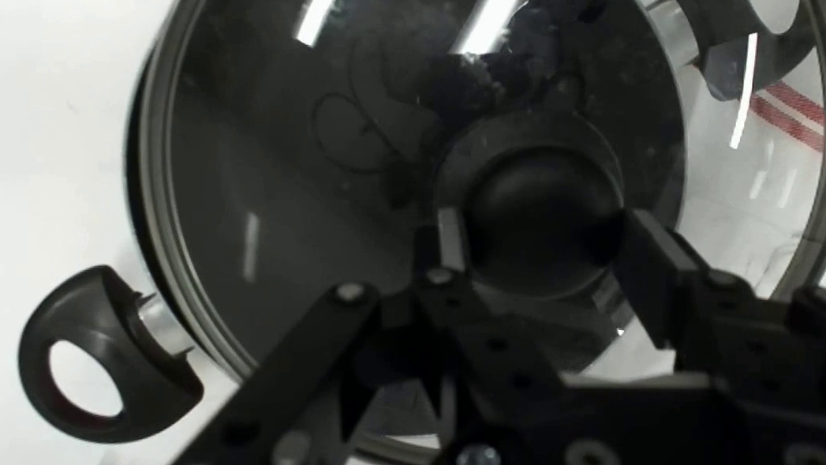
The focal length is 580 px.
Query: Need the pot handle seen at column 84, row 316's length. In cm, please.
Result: around 8.0 centimetres
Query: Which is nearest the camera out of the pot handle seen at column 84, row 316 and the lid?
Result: the lid
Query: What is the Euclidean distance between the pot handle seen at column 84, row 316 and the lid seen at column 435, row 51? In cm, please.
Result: around 19.1 centimetres
